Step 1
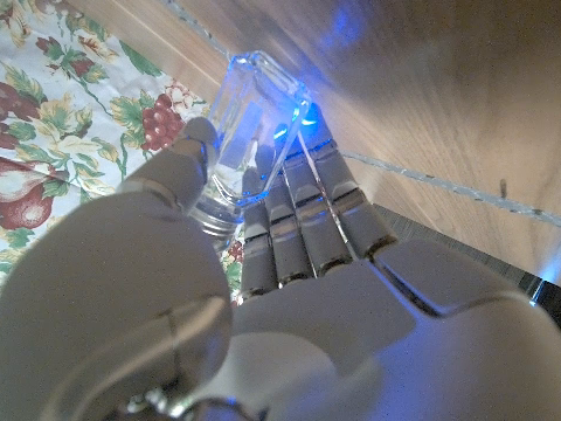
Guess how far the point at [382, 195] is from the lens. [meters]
0.351
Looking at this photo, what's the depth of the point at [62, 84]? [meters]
0.343
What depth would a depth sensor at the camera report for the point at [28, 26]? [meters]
0.314
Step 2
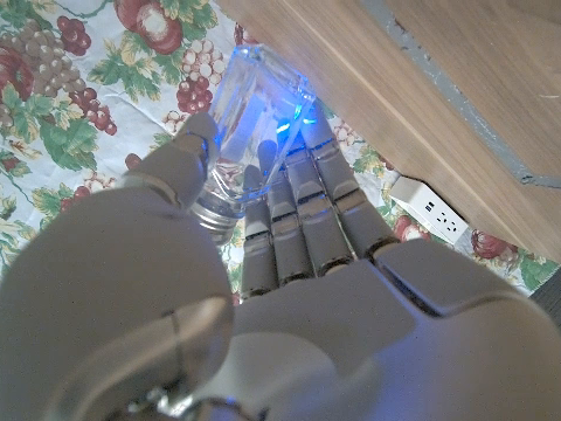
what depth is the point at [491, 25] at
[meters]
0.144
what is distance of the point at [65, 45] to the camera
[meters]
0.387
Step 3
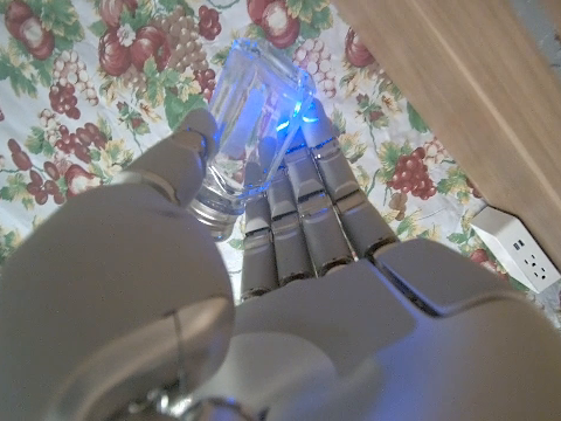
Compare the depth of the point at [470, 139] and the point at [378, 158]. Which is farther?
point at [378, 158]
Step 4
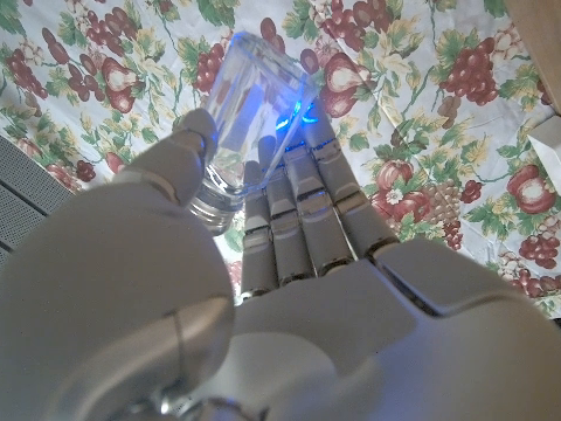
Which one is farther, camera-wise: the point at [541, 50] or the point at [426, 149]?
point at [426, 149]
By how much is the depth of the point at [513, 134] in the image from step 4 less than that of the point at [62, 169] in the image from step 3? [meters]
0.069
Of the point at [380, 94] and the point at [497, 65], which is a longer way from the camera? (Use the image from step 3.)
point at [380, 94]
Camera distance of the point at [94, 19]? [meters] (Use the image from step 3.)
0.457
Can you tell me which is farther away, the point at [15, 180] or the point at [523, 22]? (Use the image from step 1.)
point at [15, 180]
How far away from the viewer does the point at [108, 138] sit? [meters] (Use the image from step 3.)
0.492
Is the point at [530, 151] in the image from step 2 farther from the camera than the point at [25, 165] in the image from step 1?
No
